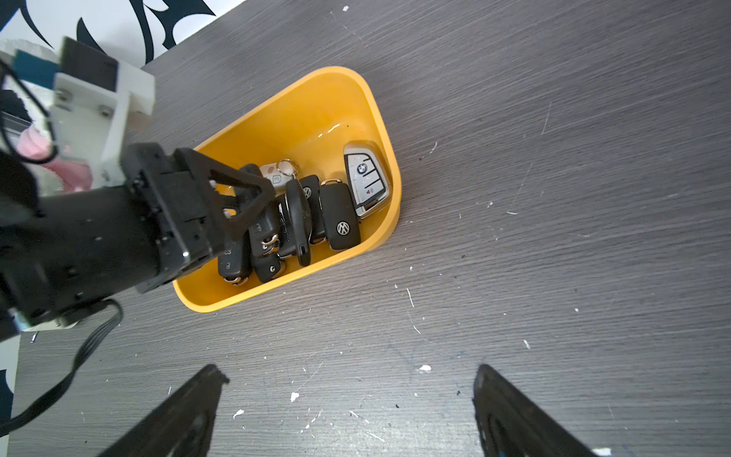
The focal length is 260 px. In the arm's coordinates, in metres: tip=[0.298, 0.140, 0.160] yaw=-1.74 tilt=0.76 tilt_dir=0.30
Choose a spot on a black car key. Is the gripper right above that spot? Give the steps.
Black car key: at (336, 202)
Spot straight below the gripper: (422, 322)
Offset right in the picture ≈ -0.074 m
Offset up in the picture ≈ 0.105 m
Picture right, in the arm's axes = (cos(yaw), sin(yaw)) = (cos(-1.74), sin(-1.74)) = (-0.168, -0.986)
Picture up, in the arm's axes = (-sin(yaw), cos(yaw)) = (0.986, -0.168)
Move = offset right × picture right + offset up × picture up = -0.074 × (-0.168, -0.986) + 0.105 × (0.986, -0.168) = (0.116, 0.055) m
Target = tip + move = (0.298, 0.140) + (0.116, 0.055) = (0.414, 0.195) m
Distance to move = √(0.116² + 0.055²) = 0.128 m
Lined up (within 0.02 m)? 0.128 ≥ 0.02, so no
